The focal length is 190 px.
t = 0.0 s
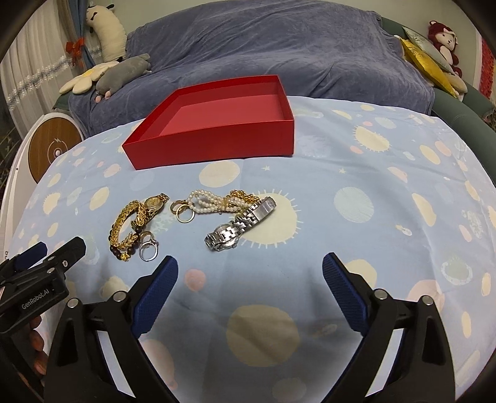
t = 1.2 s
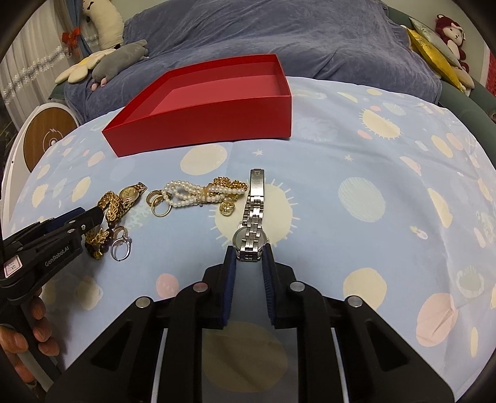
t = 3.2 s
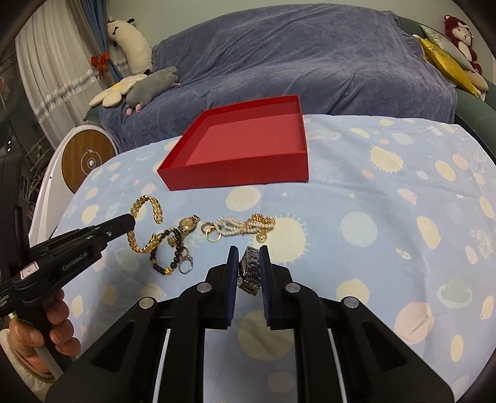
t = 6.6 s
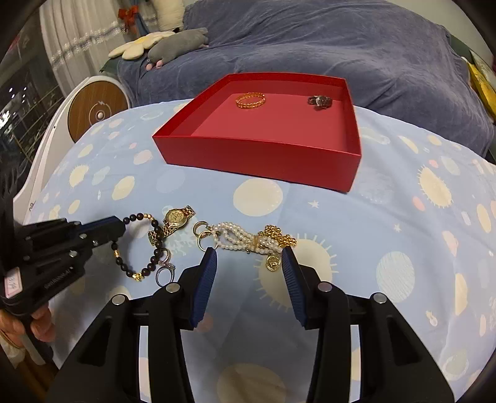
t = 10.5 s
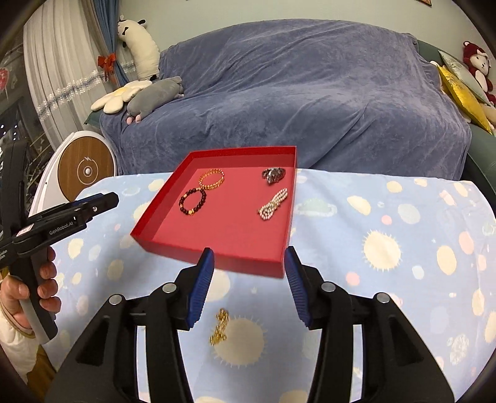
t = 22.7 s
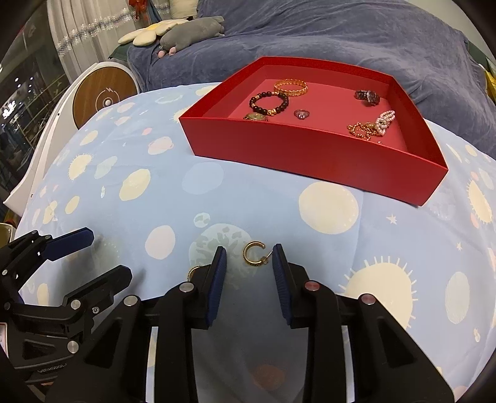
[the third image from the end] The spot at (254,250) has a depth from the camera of 16 centimeters.
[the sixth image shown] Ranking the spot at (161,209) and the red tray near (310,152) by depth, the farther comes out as the spot at (161,209).
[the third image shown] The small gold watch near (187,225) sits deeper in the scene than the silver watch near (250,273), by 12 centimeters.
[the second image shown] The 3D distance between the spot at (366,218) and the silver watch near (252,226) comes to 9 centimeters.
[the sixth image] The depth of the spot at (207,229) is 14 centimeters.
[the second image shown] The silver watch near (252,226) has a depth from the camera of 14 centimeters.
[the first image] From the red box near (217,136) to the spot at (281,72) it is 69 centimeters.
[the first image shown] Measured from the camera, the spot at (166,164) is 25 centimeters away.
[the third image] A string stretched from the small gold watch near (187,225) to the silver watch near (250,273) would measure 15 centimeters.
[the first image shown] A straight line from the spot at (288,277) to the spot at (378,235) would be 10 centimeters long.
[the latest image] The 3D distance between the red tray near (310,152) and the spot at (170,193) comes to 13 centimeters.
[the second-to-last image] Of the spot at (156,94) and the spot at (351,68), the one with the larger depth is the spot at (156,94).
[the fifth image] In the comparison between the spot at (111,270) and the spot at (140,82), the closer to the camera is the spot at (111,270).
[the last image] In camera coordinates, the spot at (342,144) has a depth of 12 centimeters.
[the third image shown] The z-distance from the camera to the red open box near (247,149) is 35 centimeters.
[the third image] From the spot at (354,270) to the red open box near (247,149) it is 27 centimeters.
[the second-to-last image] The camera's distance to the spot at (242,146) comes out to 83 centimeters.
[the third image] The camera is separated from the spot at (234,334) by 15 centimeters.
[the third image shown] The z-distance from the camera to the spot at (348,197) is 22 centimeters.
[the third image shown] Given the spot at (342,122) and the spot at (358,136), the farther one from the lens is the spot at (342,122).
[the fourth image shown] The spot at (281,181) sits 20 centimeters from the camera.
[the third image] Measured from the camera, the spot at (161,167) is 30 centimeters away.
